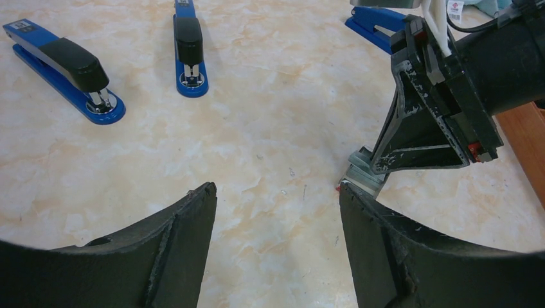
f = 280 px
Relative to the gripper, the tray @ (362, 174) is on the right.
